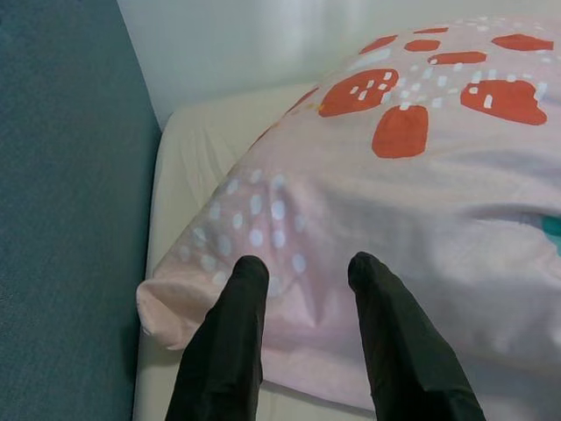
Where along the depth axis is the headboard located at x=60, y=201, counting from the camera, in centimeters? Around 23.9 cm.
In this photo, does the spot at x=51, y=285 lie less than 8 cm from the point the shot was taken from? no
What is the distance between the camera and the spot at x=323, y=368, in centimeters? The depth is 26.6 cm.
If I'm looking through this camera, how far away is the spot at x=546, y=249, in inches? Approximately 7.4 in.
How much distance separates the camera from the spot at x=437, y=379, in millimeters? It's roughly 62 mm from the lens.
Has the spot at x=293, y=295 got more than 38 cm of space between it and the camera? no
